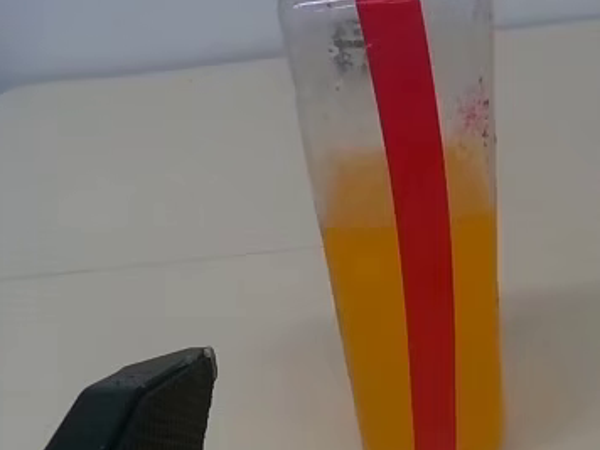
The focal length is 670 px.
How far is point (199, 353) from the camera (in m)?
0.10
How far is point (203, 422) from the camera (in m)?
0.10
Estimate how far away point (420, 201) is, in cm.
15.5
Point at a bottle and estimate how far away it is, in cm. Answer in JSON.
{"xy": [386, 12], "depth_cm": 13.6}
